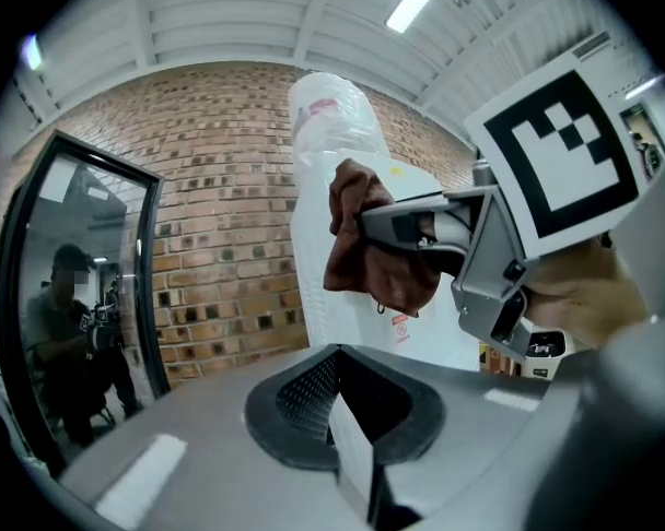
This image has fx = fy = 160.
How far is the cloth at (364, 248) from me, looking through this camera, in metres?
0.16 metres
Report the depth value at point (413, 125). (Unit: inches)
49 inches
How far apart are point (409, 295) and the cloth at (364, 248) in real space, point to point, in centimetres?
6 centimetres
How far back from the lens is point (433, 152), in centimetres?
124 centimetres
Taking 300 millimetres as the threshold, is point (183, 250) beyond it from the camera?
yes
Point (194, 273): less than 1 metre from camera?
yes
